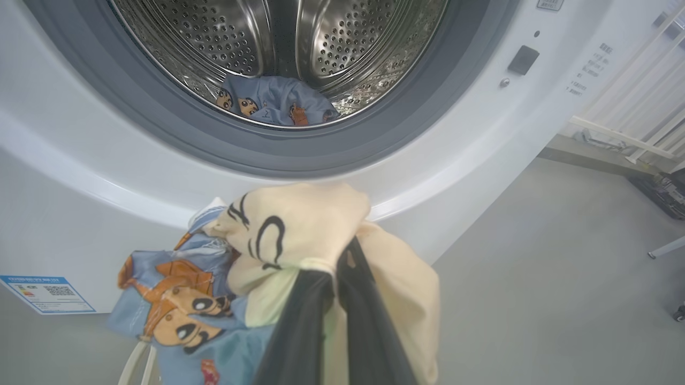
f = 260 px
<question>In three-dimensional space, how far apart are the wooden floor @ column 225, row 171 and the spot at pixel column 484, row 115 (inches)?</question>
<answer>not in frame</answer>
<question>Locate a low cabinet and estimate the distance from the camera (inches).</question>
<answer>no low cabinet visible</answer>
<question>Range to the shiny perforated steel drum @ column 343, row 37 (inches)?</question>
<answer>19.4 in</answer>
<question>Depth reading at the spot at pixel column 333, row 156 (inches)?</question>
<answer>10.1 in</answer>
